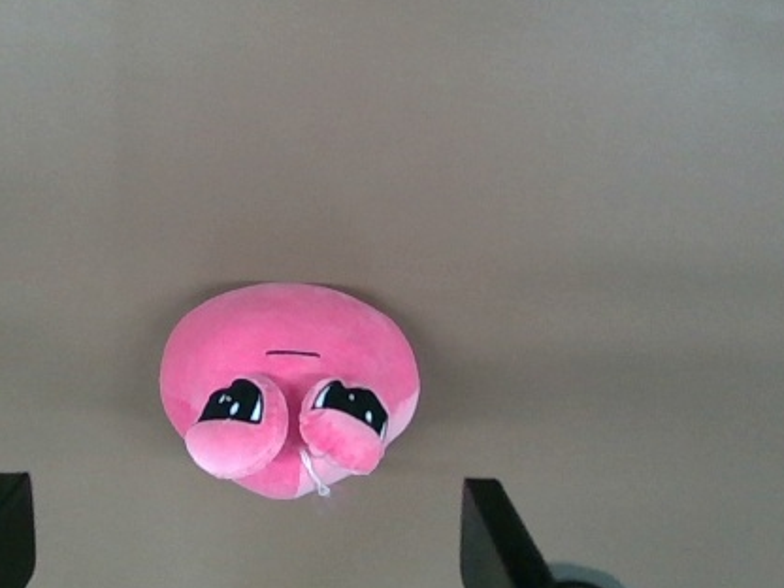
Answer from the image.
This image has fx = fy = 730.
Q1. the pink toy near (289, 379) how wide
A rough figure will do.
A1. 18 cm.

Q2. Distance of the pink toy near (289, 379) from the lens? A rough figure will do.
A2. 45 cm.

